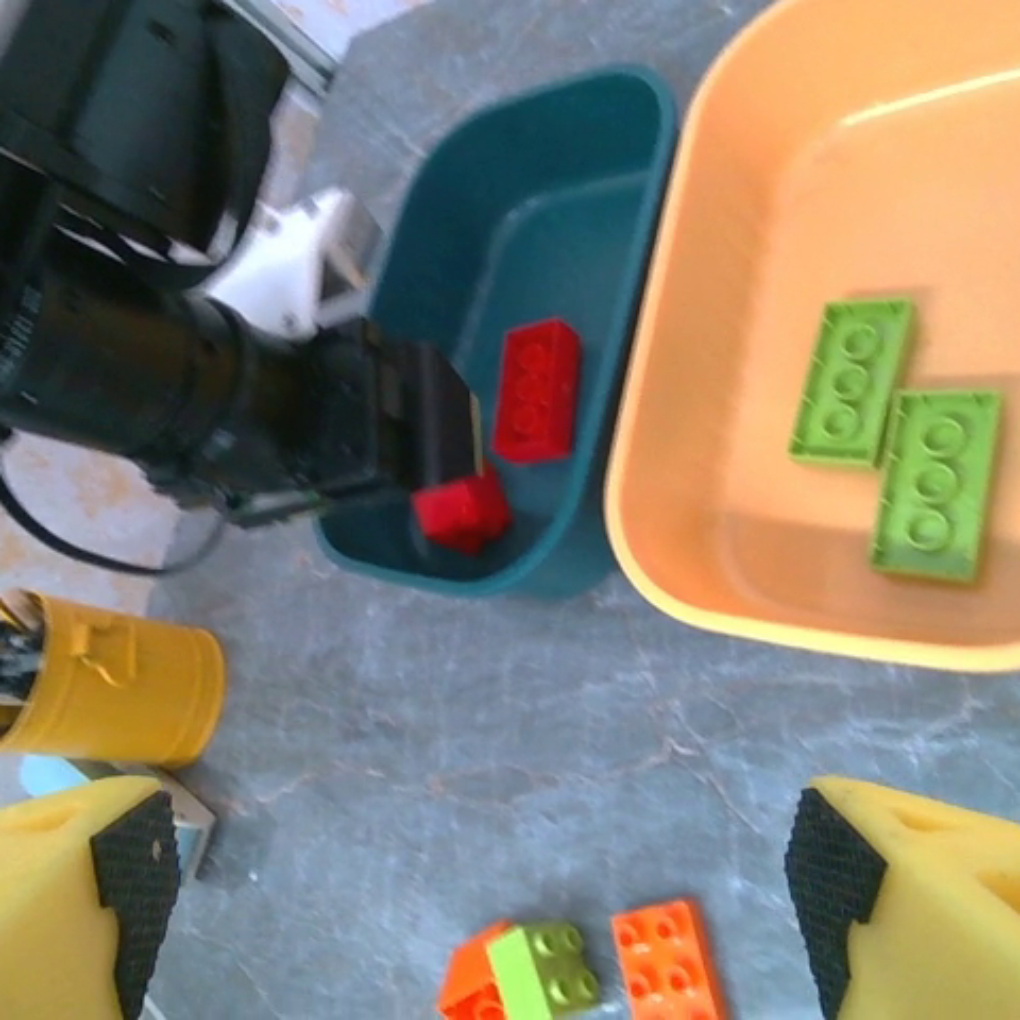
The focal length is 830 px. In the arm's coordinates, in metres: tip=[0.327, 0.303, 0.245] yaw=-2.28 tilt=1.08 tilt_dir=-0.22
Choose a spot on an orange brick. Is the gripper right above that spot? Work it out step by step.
Orange brick: pixel (670, 976)
Where the gripper would land: (973, 863)
Gap right in the picture: about -0.099 m
Gap up in the picture: about -0.034 m
Picture right, in the arm's axes = (cos(yaw), sin(yaw)) = (cos(-2.28), sin(-2.28)) = (-0.651, -0.759)
Picture up, in the arm's axes = (-sin(yaw), cos(yaw)) = (0.759, -0.651)
Move = gap right * picture right + gap up * picture up = -0.099 * (-0.651, -0.759) + (-0.034) * (0.759, -0.651) = (0.039, 0.097) m
Goal = tip + move = (0.327, 0.303) + (0.039, 0.097) = (0.366, 0.400) m
Length of the move = sqrt(0.039^2 + 0.097^2) = 0.105 m
Lined up (within 0.02 m)? 0.105 >= 0.02, so no
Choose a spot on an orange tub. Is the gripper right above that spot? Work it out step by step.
Orange tub: pixel (944, 154)
Where the gripper would land: (973, 863)
Gap right in the picture: about 0.050 m (measured in the arm's xy plane; from this camera angle, the point appears left of the landing spot)
Gap up in the picture: about 0.249 m
Picture right, in the arm's axes = (cos(yaw), sin(yaw)) = (cos(-2.28), sin(-2.28)) = (-0.651, -0.759)
Picture up, in the arm's axes = (-sin(yaw), cos(yaw)) = (0.759, -0.651)
Move = gap right * picture right + gap up * picture up = 0.050 * (-0.651, -0.759) + 0.249 * (0.759, -0.651) = (0.156, -0.200) m
Goal = tip + move = (0.327, 0.303) + (0.156, -0.200) = (0.483, 0.103) m
Length of the move = sqrt(0.156^2 + (-0.200)^2) = 0.254 m
Lined up (within 0.02 m)? 0.254 >= 0.02, so no
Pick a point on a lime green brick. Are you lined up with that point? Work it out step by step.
Lime green brick: pixel (542, 976)
Where the gripper would land: (973, 863)
Gap right in the picture: about -0.141 m
Gap up in the picture: about -0.034 m
Picture right, in the arm's axes = (cos(yaw), sin(yaw)) = (cos(-2.28), sin(-2.28)) = (-0.651, -0.759)
Picture up, in the arm's axes = (-sin(yaw), cos(yaw)) = (0.759, -0.651)
Move = gap right * picture right + gap up * picture up = -0.141 * (-0.651, -0.759) + (-0.034) * (0.759, -0.651) = (0.066, 0.129) m
Goal = tip + move = (0.327, 0.303) + (0.066, 0.129) = (0.393, 0.432) m
Length of the move = sqrt(0.066^2 + 0.129^2) = 0.145 m
Lined up (within 0.02 m)? 0.145 >= 0.02, so no
